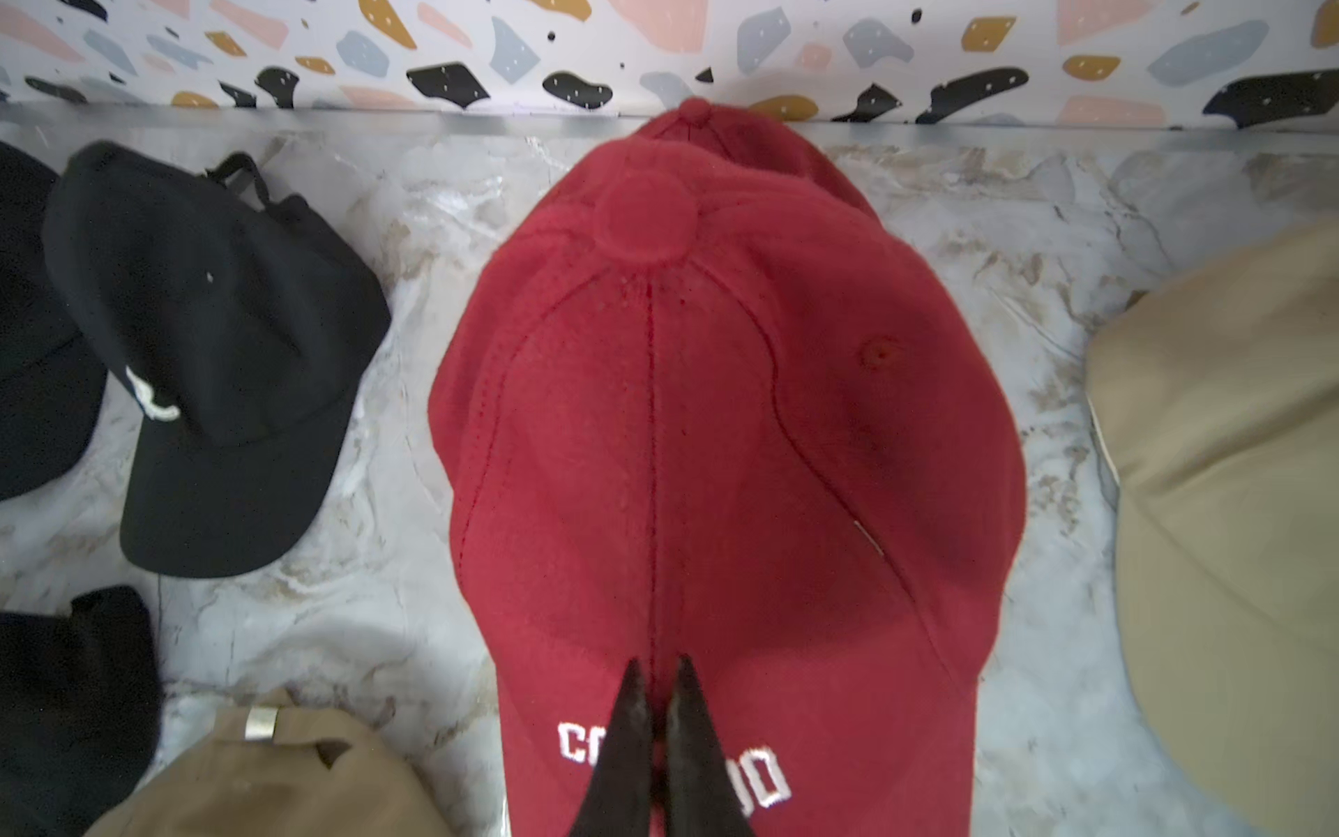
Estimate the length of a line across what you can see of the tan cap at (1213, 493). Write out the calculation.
True size ≈ 21.7 cm
Edge pixels: (1213, 264), (1213, 792)
Size in the image = 792 − 264 = 528 px
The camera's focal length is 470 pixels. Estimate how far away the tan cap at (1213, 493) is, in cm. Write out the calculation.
Depth = focal length × true size ÷ size in the image = 470 × 21.7 ÷ 528 = 19.3 cm
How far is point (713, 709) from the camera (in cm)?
9.3
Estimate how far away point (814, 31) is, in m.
0.256
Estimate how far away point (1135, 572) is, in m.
0.225
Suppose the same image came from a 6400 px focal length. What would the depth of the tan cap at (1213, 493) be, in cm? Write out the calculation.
Depth = focal length × true size ÷ size in the image = 6400 × 21.7 ÷ 528 = 263.0 cm
